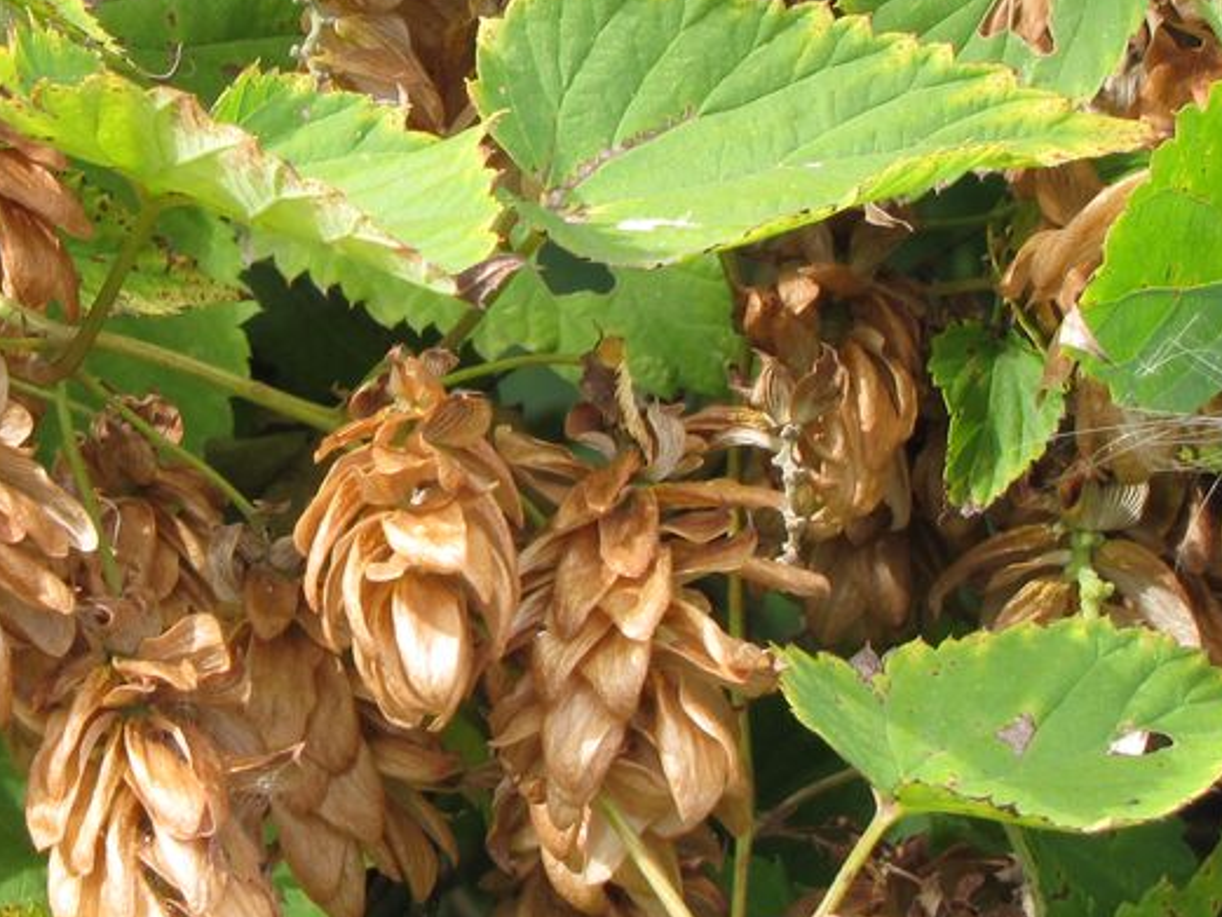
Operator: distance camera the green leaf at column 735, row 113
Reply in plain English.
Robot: 0.375 m from the camera.
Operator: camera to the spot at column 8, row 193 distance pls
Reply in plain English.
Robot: It's 0.351 m away.
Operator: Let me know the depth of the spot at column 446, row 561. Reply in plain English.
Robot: The depth is 0.352 m.
